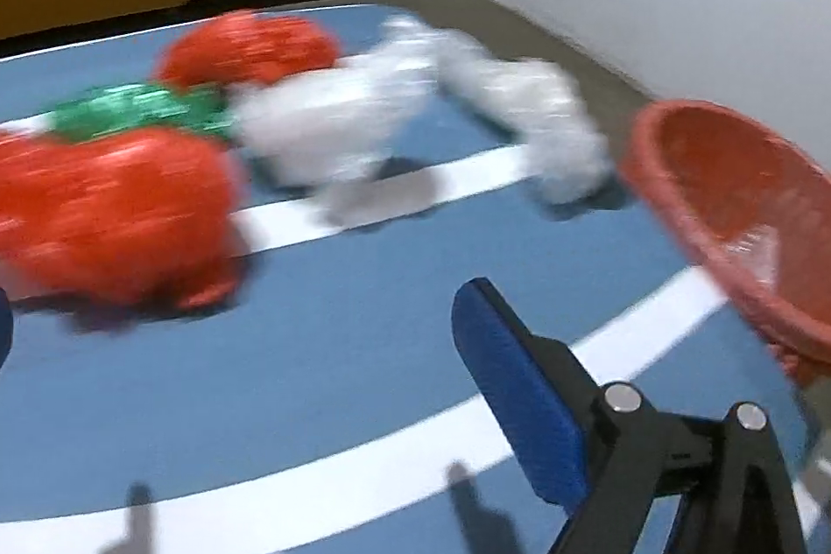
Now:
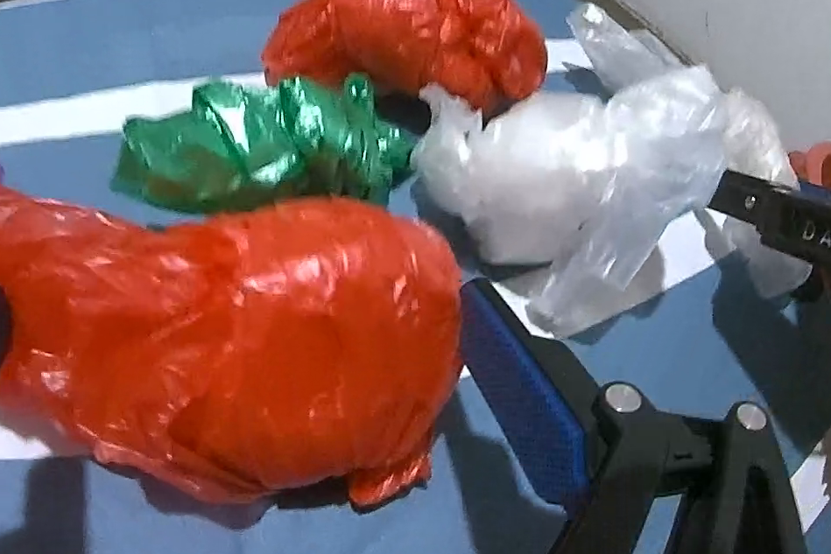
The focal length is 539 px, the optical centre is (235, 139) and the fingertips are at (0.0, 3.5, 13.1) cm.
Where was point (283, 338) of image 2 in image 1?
[108, 191]
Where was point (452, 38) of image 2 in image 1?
[264, 50]
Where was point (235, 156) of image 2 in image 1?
[105, 119]
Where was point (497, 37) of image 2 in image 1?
[296, 46]
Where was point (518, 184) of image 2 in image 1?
[287, 124]
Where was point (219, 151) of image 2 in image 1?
[96, 117]
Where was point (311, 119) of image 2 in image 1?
[154, 99]
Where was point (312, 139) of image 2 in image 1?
[152, 109]
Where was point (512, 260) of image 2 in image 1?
[299, 182]
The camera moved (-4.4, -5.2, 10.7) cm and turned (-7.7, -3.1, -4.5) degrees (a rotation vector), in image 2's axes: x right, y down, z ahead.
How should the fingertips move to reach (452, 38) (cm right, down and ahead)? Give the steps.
Match in image 1: (264, 50)
Lens distortion: too large to triangulate
Depth: about 19.7 cm
Right of the camera: about 8.5 cm
Down from the camera: about -4.0 cm
From the fingertips = (right, down, depth) - fingertips = (8.5, -4.0, 19.7) - (0.0, 3.5, 13.1) = (8.5, -7.5, 6.6) cm
If I closed now, would that point be between the fingertips? no
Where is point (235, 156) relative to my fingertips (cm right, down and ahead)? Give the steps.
Match in image 1: (105, 119)
Lens distortion: small
Without the rotation = (105, 119) rotated by (7.7, 3.1, 4.5) degrees = (139, 37)
Shift in y = 37 - 156 = -119 px
Pixels from centre = 37 - 139 = -102 px
Depth = (focal length * move down - pixels from centre * move ahead) / shift = (539 * (-5.2) - (-102) * 10.7) / (-119) = (-2802.8 - (-1091.4)) / (-119) = -1711.4 / (-119) = 14.4 cm
Right of the camera = (x - centre x) * depth / focal length = (235 - 235) * 14.4 / 539 = 0.0 cm
Down from the camera = (y - centre y) * depth / focal length = (156 - 139) * 14.4 / 539 = 0.5 cm
From the fingertips = (right, down, depth) - fingertips = (0.0, 0.5, 14.4) - (0.0, 3.5, 13.1) = (0.0, -3.0, 1.3) cm
If I closed now, would that point be between the fingertips? no
